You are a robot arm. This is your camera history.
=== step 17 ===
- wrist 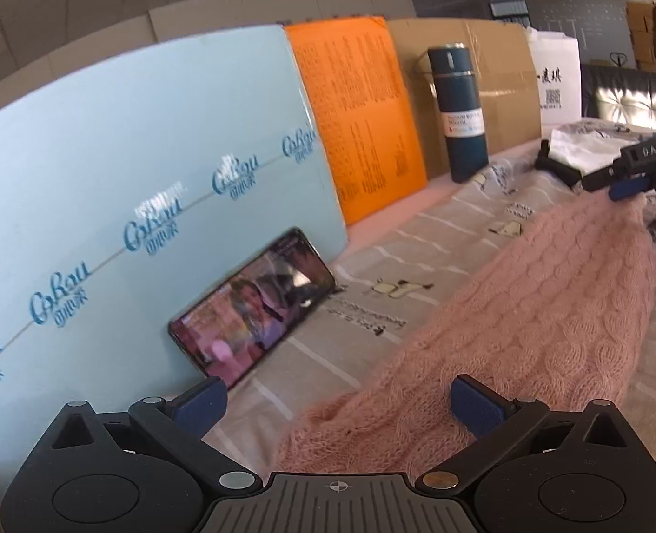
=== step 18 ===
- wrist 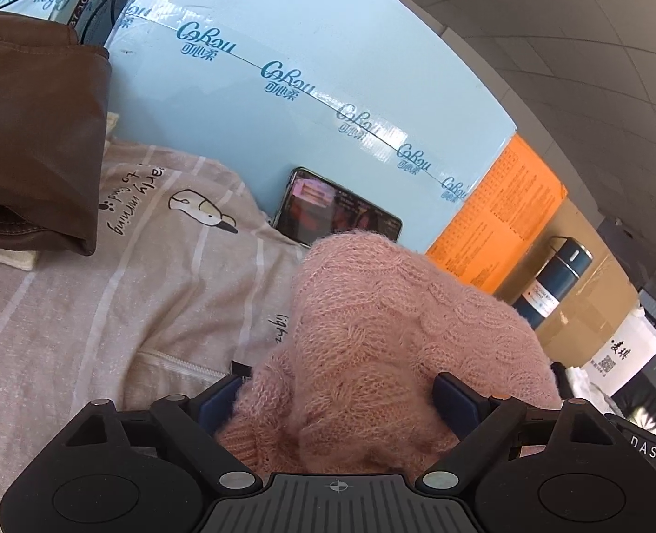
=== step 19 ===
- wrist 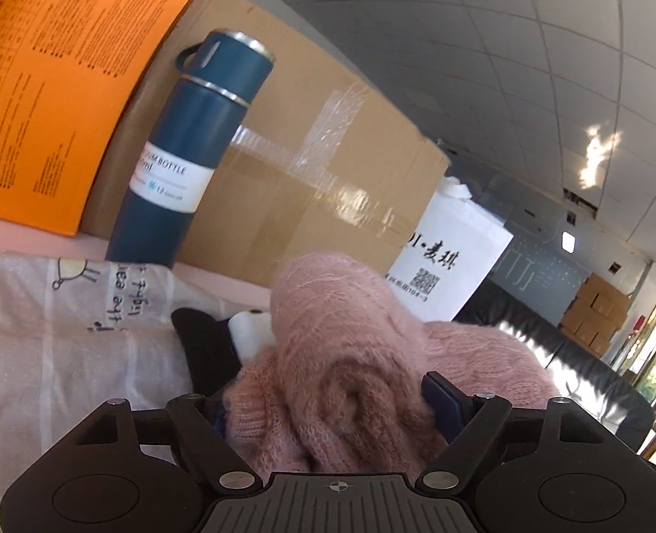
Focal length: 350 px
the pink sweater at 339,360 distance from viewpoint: 12.0 centimetres
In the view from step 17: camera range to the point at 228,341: 27.0 centimetres
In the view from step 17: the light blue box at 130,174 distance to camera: 21.6 centimetres
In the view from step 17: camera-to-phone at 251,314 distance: 28.8 centimetres
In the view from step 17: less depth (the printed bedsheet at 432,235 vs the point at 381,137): the printed bedsheet at 432,235
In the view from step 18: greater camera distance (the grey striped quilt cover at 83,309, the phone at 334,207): the phone
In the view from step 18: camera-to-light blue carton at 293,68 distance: 28.4 centimetres
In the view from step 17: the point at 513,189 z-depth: 43.2 centimetres
